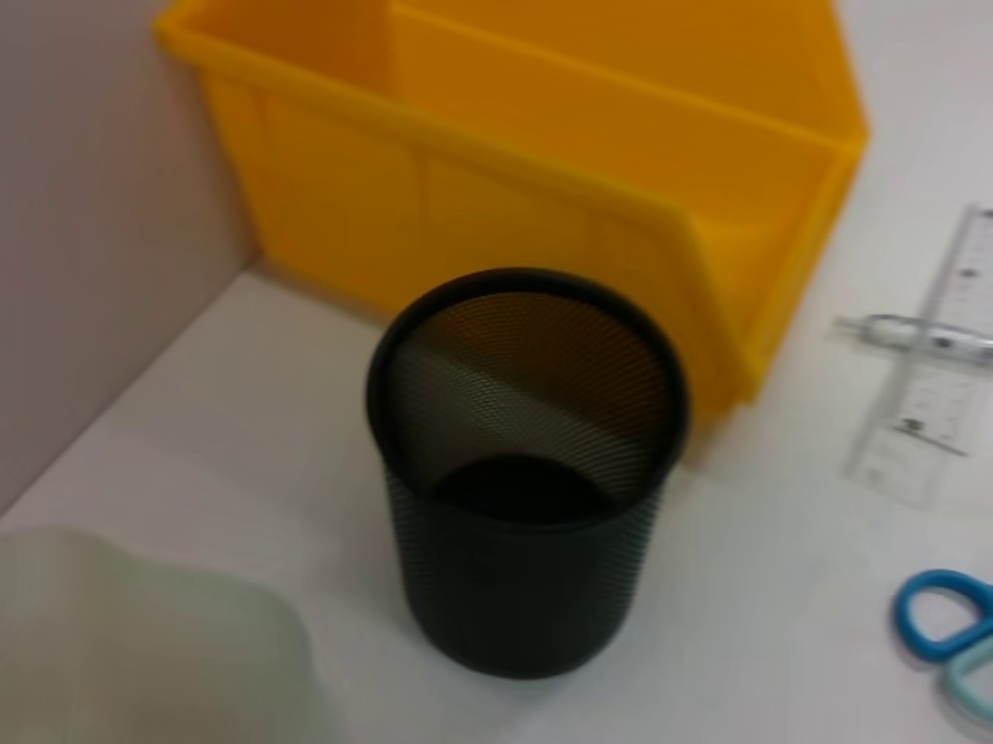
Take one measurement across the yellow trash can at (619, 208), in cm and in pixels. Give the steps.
True size ~ 22.5 cm
Edges: (250, 208), (837, 208)
Size in the image = 837 - 250 = 587 px
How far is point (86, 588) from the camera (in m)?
0.266
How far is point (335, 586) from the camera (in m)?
0.320
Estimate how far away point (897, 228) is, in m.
0.424
